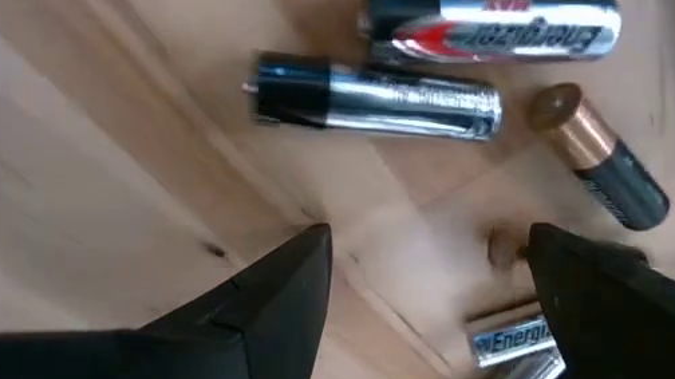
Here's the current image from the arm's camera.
The alignment correction needed for the silvery battery at (501, 344) in the gripper's own frame is 22 millimetres to the right and 42 millimetres down.
Aligning the TCP with the dark battery at (567, 121) requires a shift to the right.
The forward distance from the fingertips along the gripper's pointing direction to the silvery battery at (501, 344) is 9 millimetres.
